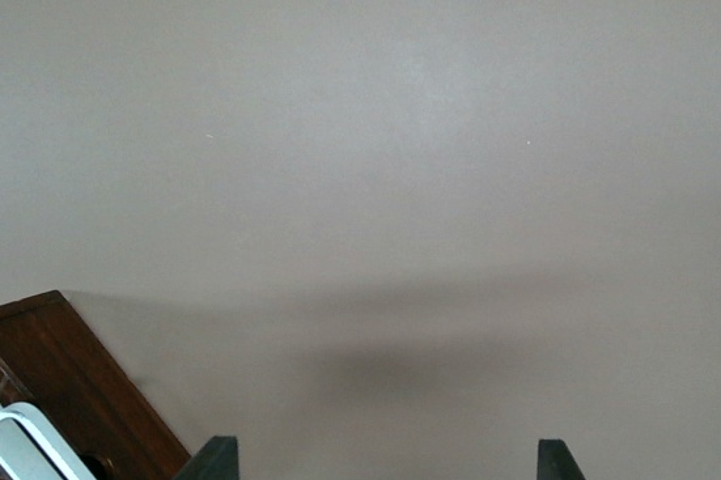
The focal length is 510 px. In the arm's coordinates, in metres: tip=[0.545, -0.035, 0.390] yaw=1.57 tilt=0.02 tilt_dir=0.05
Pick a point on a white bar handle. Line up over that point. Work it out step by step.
White bar handle: pixel (41, 468)
Going straight down, the gripper lands at: (408, 239)
Gap right in the image ≈ -0.298 m
Gap up in the image ≈ -0.160 m
Image right, in the arm's axes = (cos(yaw), sin(yaw)) = (cos(1.57), sin(1.57)) = (0.001, 1.000)
Image up, in the arm's axes = (-sin(yaw), cos(yaw)) = (-1.000, 0.001)
Move = gap right × image right + gap up × image up = -0.298 × (0.001, 1.000) + (-0.160) × (-1.000, 0.001) = (0.160, -0.298) m
Goal = tip + move = (0.545, -0.035) + (0.160, -0.298) = (0.705, -0.333) m
Distance to move = √(0.160² + (-0.298)²) = 0.338 m
Lined up before moving (within 0.02 m)? 0.338 ≥ 0.02, so no
